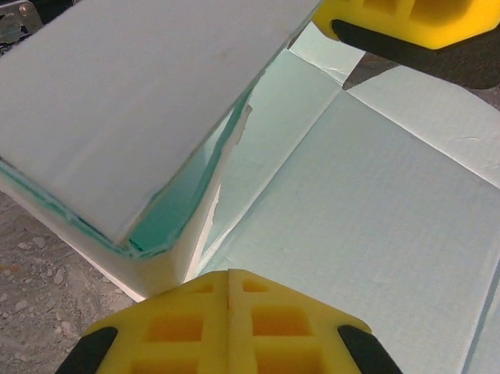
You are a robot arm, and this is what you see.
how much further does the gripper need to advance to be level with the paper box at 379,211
3 in forward.

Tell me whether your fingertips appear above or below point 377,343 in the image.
Above.

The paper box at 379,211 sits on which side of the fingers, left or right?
Right!

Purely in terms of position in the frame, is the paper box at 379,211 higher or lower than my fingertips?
Higher.

